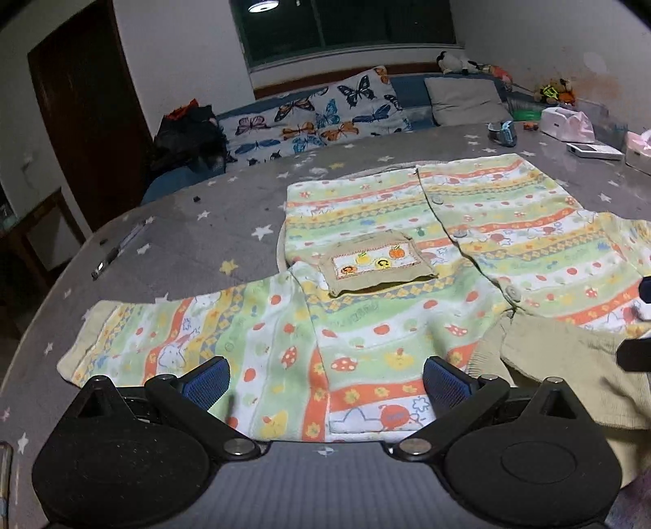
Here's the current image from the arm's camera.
Input: Range to the surface at (394, 214) (millimetres)?
Output: Roughly 300 mm from the viewpoint.
Input: Range to the surface at (150, 199) (millimetres)?
Output: Roughly 1184 mm from the viewpoint.
Input: Range to the surface at (171, 478) (millimetres)?
Output: Roughly 44 mm from the viewpoint.
Input: Range to the surface at (135, 222) (millimetres)?
Output: Roughly 474 mm from the viewpoint.
Input: Range to the surface at (258, 56) (millimetres)?
Output: Roughly 2029 mm from the viewpoint.
Input: Range to the surface at (199, 95) (millimetres)?
Output: Roughly 1614 mm from the viewpoint.
Input: How far apart are the surface at (171, 478) and the surface at (543, 214) in real space, point to point (millimetres)?
Output: roughly 349 mm
Input: How far away does the surface at (543, 214) sit from the point where this was shot (millimetres)?
Output: Depth: 253 mm.
